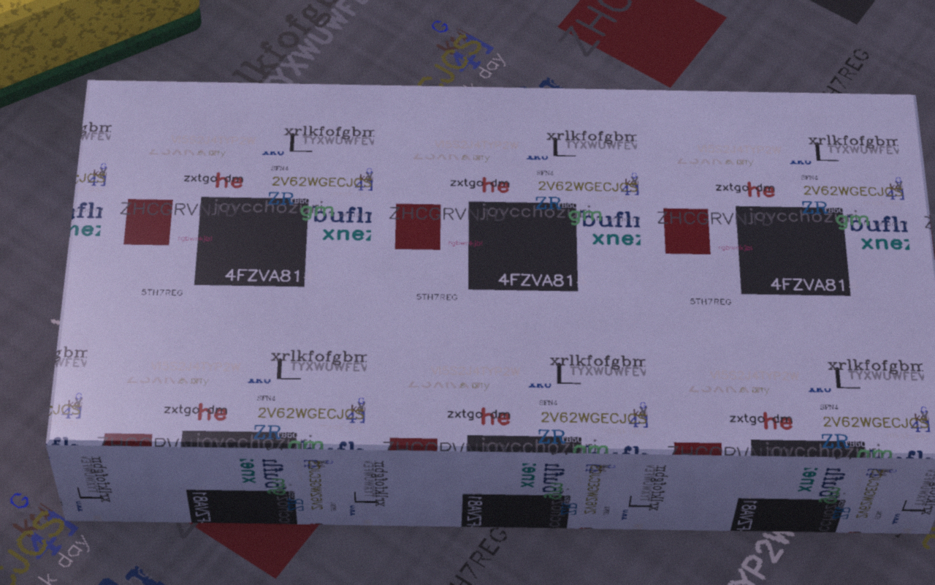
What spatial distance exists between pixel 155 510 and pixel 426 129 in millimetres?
103

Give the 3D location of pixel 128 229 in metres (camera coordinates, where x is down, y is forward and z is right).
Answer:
(-0.014, 0.519, -0.073)

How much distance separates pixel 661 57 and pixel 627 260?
0.091 meters

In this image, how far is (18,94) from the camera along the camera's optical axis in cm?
57.7

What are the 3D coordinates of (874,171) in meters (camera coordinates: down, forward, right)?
(-0.027, 0.531, 0.090)

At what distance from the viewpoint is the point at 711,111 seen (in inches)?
21.23

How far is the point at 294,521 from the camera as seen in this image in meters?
0.519

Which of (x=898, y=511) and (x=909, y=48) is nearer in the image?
(x=898, y=511)

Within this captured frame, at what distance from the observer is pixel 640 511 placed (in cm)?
51.4

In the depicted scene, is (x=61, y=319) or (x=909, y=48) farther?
(x=909, y=48)

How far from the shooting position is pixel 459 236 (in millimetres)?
519

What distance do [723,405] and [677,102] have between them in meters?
0.078

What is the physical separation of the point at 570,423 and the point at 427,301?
4.2cm

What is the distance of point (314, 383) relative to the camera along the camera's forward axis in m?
0.499

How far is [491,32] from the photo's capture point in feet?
1.952

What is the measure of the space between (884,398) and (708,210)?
0.189 feet

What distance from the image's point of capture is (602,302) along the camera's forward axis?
0.511m

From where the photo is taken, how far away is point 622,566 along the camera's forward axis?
51.7cm

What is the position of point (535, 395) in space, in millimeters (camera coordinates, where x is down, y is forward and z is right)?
(21, 499, 14)

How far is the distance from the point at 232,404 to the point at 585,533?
0.273 feet
